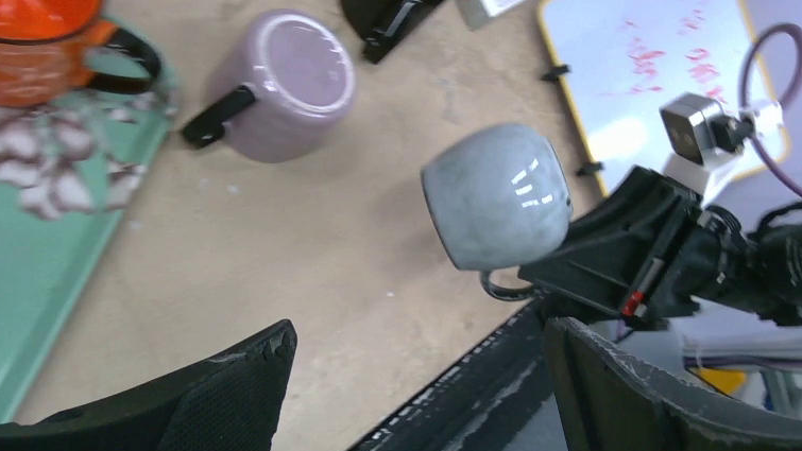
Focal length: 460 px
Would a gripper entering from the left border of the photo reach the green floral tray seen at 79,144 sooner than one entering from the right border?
Yes
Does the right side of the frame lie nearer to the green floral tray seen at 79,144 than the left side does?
No
